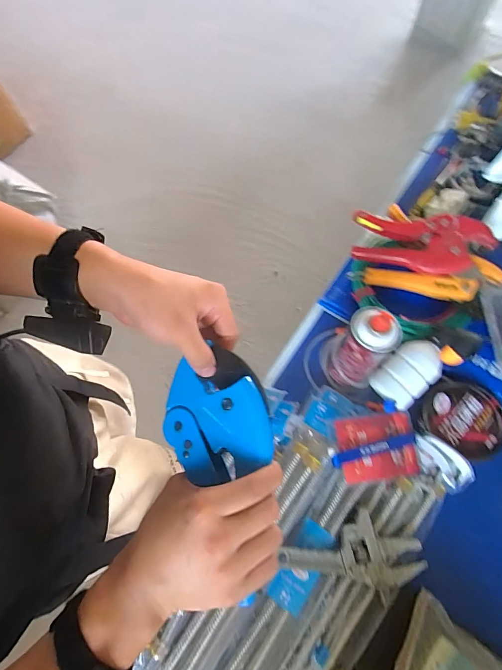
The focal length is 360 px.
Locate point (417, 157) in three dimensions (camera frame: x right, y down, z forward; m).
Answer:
(0.365, -0.390, 0.813)

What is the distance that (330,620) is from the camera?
478 mm

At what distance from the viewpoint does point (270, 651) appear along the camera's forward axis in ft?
1.511

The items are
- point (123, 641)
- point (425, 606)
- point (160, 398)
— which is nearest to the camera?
point (123, 641)

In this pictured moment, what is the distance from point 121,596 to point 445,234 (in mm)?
642

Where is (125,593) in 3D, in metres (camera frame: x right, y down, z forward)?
(-0.094, 0.193, 0.268)

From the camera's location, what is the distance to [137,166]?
204.0 cm

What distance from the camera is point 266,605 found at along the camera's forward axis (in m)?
0.476

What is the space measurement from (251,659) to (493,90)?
1.188 metres

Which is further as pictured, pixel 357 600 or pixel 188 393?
pixel 357 600

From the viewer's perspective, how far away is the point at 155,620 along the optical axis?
0.273 metres

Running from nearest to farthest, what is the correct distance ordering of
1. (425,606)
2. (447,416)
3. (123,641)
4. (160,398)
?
(123,641), (425,606), (447,416), (160,398)

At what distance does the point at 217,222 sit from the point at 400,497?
1.487 meters

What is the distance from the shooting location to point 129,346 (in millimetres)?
1543

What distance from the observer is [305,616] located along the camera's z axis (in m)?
0.482

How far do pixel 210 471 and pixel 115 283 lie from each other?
7.11 inches

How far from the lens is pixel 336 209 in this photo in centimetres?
162.2

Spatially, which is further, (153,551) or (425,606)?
(425,606)

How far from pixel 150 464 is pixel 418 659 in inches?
17.32

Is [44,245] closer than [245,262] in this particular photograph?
Yes

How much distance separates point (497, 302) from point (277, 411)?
0.412 meters

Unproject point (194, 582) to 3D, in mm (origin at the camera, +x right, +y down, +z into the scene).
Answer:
(-43, 186, 270)

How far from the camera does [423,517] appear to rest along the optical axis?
0.524m
